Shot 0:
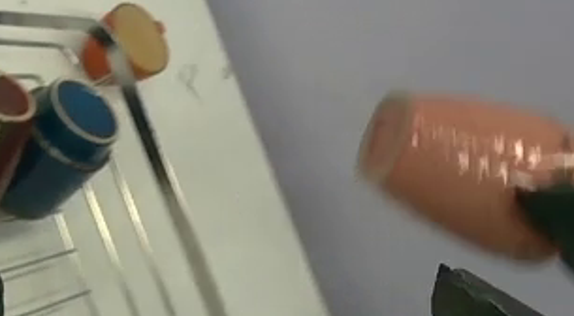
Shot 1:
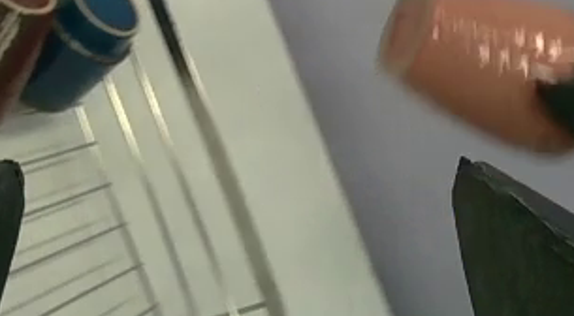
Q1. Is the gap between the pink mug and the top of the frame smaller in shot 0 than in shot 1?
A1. no

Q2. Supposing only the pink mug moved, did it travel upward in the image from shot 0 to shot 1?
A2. yes

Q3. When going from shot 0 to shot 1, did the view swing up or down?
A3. down

